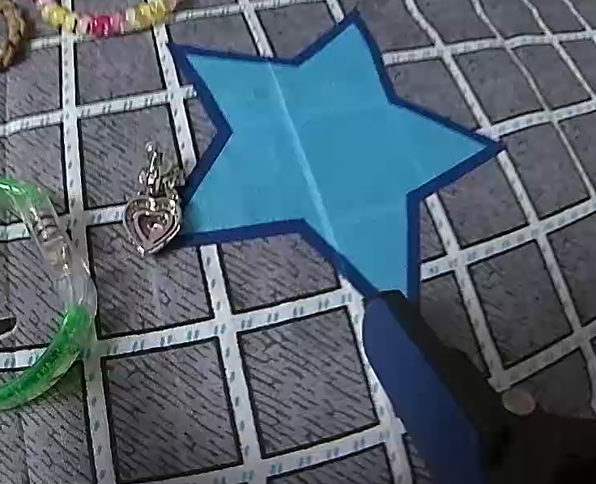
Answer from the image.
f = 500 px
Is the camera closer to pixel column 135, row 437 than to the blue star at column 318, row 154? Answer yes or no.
Yes

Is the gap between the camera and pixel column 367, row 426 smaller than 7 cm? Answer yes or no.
No

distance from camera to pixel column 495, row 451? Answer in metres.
Approximately 0.072 m

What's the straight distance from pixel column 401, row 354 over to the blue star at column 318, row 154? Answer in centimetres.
Approximately 9.0 cm

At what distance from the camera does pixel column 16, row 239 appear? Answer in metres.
Approximately 0.141 m

